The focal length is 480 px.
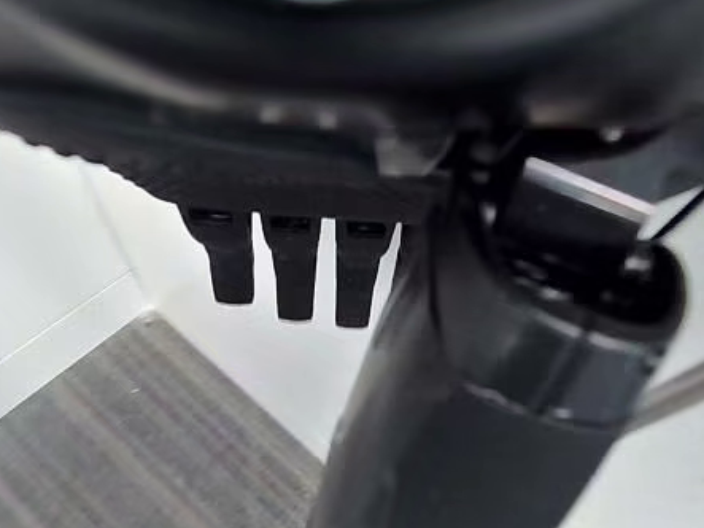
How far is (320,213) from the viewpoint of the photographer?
0.295ft

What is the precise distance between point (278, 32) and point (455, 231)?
0.027 meters

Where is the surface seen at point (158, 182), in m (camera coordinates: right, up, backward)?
(-0.030, 0.012, -0.077)

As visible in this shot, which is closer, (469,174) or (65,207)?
(469,174)

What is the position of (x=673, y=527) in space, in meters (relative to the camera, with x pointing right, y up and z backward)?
(0.145, -0.118, -0.201)

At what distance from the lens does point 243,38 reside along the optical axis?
5.0cm

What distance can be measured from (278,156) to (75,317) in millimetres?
685

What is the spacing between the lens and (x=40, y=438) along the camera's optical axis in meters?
0.623

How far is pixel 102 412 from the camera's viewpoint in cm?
65.1

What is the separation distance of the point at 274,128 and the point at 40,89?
0.080 feet

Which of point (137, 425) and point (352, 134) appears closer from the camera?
point (352, 134)

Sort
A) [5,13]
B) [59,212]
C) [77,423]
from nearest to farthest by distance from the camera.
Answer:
[5,13] → [59,212] → [77,423]

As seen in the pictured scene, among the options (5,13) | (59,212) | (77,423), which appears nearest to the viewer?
(5,13)

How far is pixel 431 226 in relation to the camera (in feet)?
0.196

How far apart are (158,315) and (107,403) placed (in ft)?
0.499

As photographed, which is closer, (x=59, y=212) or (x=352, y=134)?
(x=352, y=134)

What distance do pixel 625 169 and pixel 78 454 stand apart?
2.387 ft

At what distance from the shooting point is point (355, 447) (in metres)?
0.066

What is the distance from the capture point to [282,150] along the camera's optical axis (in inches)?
2.39

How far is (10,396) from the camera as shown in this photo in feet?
2.044

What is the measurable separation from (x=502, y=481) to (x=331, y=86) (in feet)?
0.163

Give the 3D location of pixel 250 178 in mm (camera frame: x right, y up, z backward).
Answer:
(-15, 12, -74)

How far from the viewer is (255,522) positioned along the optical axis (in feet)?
1.929
